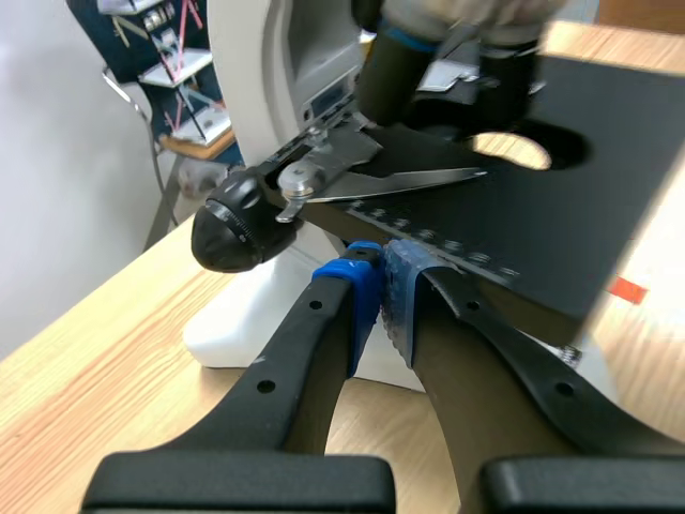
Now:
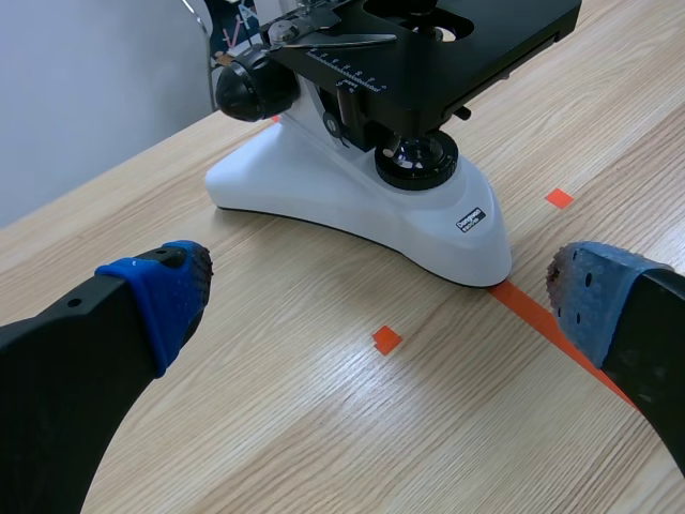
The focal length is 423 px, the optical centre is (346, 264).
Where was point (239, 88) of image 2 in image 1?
[224, 235]
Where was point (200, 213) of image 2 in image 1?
[181, 375]
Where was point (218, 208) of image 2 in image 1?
[205, 367]
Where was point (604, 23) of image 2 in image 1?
hidden
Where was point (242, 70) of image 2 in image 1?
[225, 211]
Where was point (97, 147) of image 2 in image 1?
[37, 255]
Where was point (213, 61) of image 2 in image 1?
[157, 146]
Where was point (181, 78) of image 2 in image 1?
[124, 167]
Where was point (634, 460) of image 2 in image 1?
out of view
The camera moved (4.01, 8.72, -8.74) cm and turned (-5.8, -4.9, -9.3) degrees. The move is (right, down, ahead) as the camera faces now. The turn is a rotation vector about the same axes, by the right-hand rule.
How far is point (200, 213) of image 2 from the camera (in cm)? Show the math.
Same point in image 1: (181, 375)
Lens distortion: small
With the camera's turn undone = (181, 375) rotated by (5.8, 4.9, 9.3) degrees = (212, 304)
Disparity in y = 304 - 213 = 91 px
Pixels from centre = 304 - 264 = 40 px
Depth = (focal length × move down - pixels from centre × move ahead) / disparity = (423 × 8.72 - 40 × (-8.74)) / 91 = (3688.56 - (-349.6)) / 91 = 4038.16 / 91 = 44.4 cm
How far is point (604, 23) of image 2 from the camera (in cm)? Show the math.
Same point in image 1: hidden, so can't triangulate
Depth ≈ 54.9 cm
